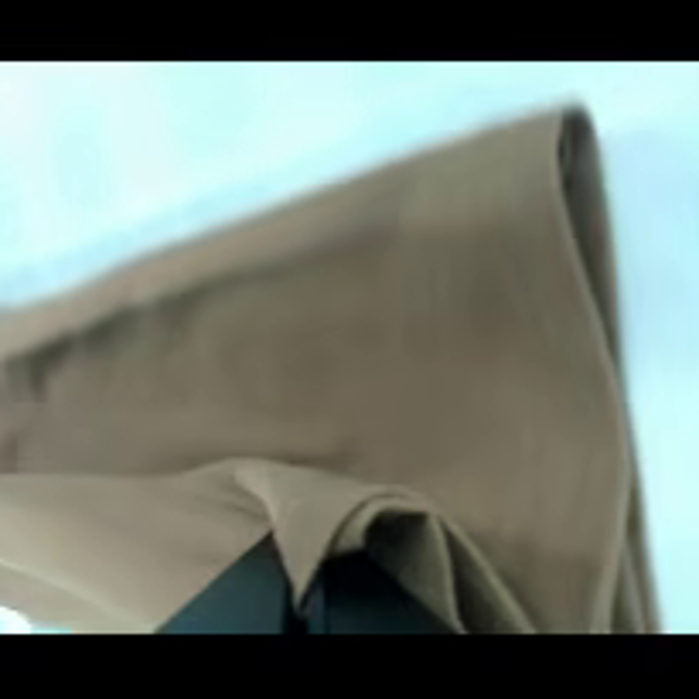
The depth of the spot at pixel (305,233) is 23.2 centimeters.
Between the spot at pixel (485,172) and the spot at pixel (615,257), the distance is 3.7 centimeters.
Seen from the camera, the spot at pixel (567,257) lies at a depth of 18.6 centimeters.
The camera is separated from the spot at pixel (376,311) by 22.3 centimeters.
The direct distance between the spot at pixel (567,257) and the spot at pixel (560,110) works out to 3.2 centimeters.
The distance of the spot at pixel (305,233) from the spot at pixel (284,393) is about 5.0 centimeters.
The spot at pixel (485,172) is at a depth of 19.5 centimeters.
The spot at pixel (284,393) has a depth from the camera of 24.5 centimeters.
